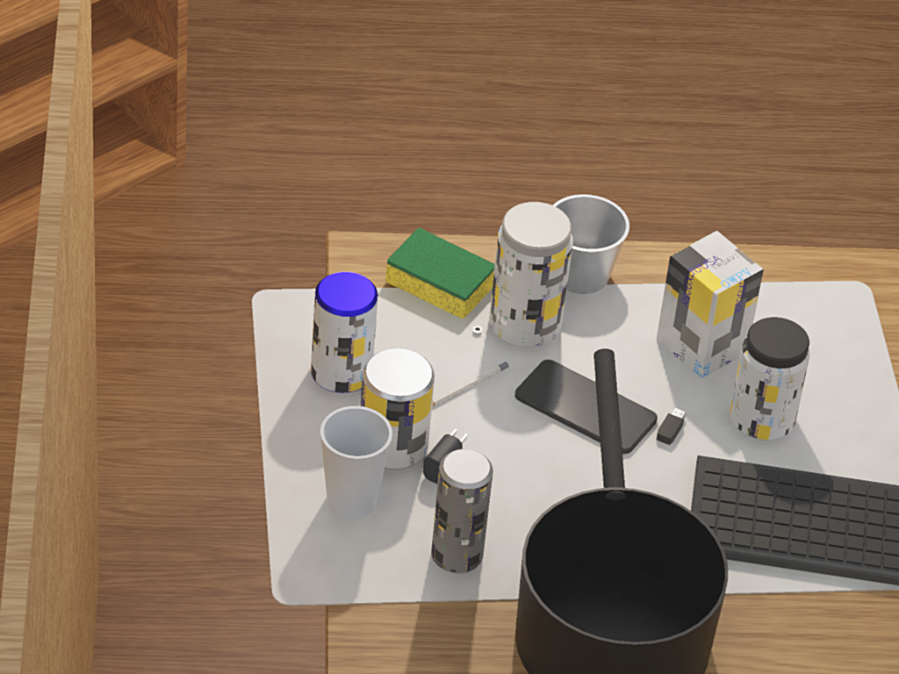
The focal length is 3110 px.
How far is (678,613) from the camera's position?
3108 mm

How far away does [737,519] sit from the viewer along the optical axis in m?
3.187

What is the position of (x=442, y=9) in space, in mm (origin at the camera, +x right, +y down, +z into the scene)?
(-11, -498, 4730)

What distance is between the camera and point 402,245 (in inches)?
134.54

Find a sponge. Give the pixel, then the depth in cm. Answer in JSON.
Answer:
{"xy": [440, 273], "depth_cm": 339.0}

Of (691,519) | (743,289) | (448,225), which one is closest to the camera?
(691,519)

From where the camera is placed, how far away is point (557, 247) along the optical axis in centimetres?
326.8

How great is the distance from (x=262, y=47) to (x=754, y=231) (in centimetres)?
79.4

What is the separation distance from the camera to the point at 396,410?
3159mm

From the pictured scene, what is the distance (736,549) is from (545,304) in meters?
0.351

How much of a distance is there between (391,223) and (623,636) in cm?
140.1

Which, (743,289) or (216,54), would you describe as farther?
(216,54)

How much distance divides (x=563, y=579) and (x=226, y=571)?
872 millimetres

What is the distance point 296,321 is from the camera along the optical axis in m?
3.370

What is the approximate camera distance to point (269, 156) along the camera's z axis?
446.5 cm

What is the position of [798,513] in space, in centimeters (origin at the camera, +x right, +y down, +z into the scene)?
(35.9, 18.2, 320.2)

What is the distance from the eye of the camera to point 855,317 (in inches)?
135.27

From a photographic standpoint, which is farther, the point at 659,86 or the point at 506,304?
the point at 659,86
